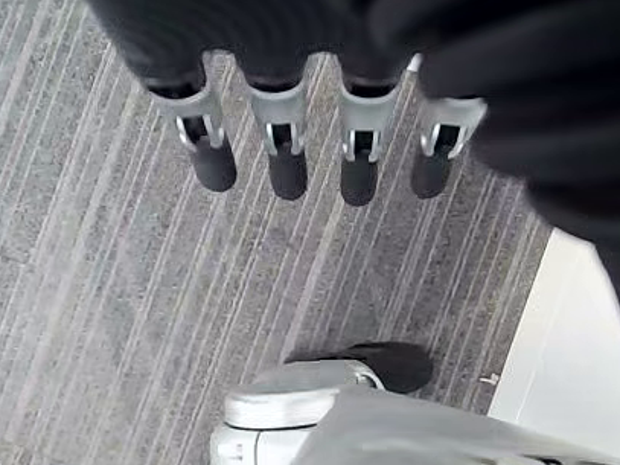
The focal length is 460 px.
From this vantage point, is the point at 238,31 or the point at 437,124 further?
the point at 437,124

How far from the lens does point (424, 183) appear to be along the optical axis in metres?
0.20

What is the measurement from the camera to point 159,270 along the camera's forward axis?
625 millimetres

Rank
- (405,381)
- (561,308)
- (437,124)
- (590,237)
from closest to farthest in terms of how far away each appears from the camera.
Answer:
(590,237) < (437,124) < (561,308) < (405,381)

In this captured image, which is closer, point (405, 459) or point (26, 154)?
point (405, 459)

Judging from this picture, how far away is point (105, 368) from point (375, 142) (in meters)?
0.58

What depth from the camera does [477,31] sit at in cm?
6.0

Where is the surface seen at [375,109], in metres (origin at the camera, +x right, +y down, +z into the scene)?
(0.023, -0.042, 0.158)

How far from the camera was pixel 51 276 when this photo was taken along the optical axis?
0.65 meters

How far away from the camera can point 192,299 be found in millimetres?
617

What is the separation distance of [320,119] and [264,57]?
0.53 m

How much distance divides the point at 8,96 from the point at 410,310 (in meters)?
0.60

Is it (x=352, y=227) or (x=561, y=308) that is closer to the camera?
(x=561, y=308)

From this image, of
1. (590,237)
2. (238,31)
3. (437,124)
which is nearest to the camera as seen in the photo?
(590,237)

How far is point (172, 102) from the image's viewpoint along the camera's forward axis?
13.1 cm

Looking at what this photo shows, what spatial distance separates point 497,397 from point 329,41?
21.91 inches

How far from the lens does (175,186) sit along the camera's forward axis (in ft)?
2.05

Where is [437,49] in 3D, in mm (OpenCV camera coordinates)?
(19, -26, 66)

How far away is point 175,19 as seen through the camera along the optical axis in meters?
0.08

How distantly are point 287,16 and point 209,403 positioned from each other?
23.79 inches

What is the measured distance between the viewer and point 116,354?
62.9cm

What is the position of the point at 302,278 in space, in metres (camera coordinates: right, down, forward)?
(-0.008, 0.059, 0.597)

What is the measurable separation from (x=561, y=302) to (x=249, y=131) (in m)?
0.43
